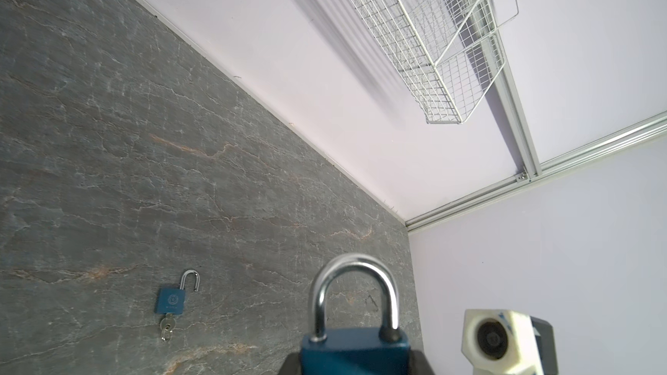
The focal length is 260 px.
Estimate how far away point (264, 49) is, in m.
0.465
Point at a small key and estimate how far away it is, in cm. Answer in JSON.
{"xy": [167, 325], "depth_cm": 27.3}
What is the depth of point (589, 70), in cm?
49.2
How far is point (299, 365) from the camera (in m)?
0.086
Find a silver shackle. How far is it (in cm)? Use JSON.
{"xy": [353, 261], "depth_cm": 9.3}
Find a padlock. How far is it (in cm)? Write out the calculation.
Position in the image: (353, 360)
Endpoints: (300, 352), (408, 353)
Size in pixels = sqrt((408 - 300)^2 + (353 - 352)^2) = 108 px
Real size: about 3.6 cm
Depth = focal length * real size / size in pixels = 260 * 3.6 / 108 = 8.7 cm
